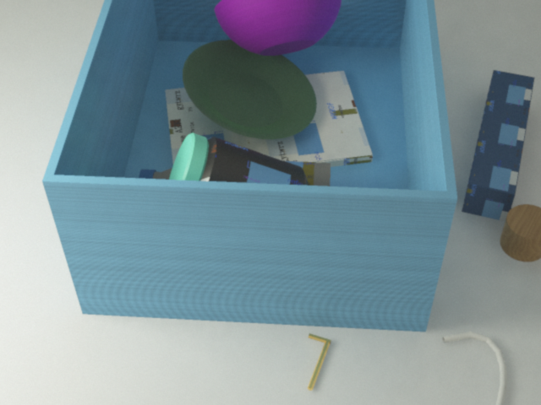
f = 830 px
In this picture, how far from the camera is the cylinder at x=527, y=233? 74.8 centimeters
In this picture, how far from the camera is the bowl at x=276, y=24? 81.7 centimeters
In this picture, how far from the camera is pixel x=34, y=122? 90.0 centimeters
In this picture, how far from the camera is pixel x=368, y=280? 66.8 centimeters
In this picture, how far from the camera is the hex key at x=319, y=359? 69.4 centimeters
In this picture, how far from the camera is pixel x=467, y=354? 70.1 centimeters
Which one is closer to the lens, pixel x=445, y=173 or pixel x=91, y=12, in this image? Pixel x=445, y=173
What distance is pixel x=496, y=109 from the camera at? 85.0 centimeters
